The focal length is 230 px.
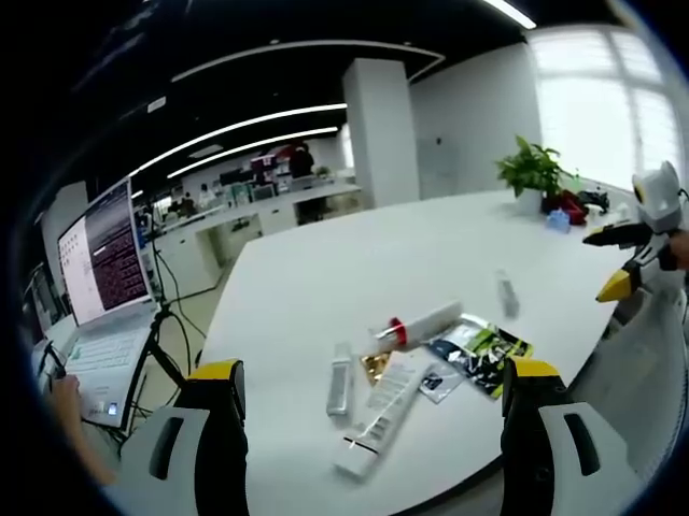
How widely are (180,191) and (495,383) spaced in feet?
20.972

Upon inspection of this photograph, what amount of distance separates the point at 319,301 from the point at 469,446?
40.3 cm

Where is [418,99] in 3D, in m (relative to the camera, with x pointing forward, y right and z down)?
(2.829, 0.803, -2.608)

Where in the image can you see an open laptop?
[102, 290]

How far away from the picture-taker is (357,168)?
9.578 feet

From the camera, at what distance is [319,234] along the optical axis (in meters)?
0.939

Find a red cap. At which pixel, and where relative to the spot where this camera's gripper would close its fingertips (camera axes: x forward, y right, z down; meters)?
(399, 331), offset (0.207, 0.052, 0.049)

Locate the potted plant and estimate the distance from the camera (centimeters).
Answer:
(530, 169), 79.2 centimeters

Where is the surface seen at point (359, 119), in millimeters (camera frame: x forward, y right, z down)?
(2430, -101, -1814)

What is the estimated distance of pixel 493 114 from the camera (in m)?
1.934

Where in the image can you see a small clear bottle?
(341, 378)

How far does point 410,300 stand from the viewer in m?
0.447

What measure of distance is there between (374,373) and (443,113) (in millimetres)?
3389

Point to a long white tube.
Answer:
[379, 414]

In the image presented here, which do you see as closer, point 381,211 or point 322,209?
point 381,211

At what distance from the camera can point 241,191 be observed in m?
4.473

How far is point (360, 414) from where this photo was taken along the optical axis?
0.242 meters

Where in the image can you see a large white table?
[323, 269]

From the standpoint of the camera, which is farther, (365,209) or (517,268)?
(365,209)

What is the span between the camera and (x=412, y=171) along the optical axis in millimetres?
2847

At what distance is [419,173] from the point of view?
341.1 cm

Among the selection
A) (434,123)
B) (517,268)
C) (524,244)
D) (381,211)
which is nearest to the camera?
(517,268)

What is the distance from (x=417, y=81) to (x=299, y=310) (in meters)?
3.849
